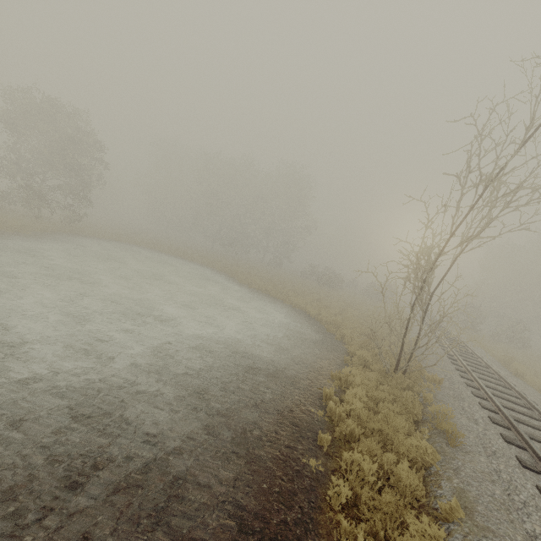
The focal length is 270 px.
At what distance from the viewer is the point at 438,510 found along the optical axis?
4602 mm

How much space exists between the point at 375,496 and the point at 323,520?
986 mm

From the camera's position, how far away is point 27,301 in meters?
9.21

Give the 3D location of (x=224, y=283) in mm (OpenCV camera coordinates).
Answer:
(-3781, 1075, 22203)

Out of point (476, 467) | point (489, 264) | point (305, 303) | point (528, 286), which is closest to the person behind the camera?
point (476, 467)

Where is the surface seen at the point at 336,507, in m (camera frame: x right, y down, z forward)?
(1.08, 3.85, 4.39)

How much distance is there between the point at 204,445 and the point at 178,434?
1.77ft

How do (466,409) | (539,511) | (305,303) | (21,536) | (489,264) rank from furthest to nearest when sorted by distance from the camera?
(489,264) > (305,303) > (466,409) > (539,511) > (21,536)

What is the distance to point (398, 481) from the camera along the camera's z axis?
493 centimetres

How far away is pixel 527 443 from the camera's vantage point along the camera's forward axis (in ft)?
22.0

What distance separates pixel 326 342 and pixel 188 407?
28.9ft

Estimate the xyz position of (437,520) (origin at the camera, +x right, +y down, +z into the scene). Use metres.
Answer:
(2.73, 4.08, 4.42)

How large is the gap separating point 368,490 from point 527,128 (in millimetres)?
8682

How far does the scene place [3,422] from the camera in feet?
14.7

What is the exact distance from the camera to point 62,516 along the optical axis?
3373mm

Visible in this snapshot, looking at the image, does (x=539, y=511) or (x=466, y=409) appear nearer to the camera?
(x=539, y=511)

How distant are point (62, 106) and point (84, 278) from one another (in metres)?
22.0

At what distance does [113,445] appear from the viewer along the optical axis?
15.0ft

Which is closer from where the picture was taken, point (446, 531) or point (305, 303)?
point (446, 531)

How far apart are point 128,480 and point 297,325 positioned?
1199 cm

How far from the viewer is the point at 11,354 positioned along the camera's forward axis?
20.5ft

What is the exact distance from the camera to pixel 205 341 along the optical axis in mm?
9867

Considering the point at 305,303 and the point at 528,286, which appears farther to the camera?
the point at 528,286
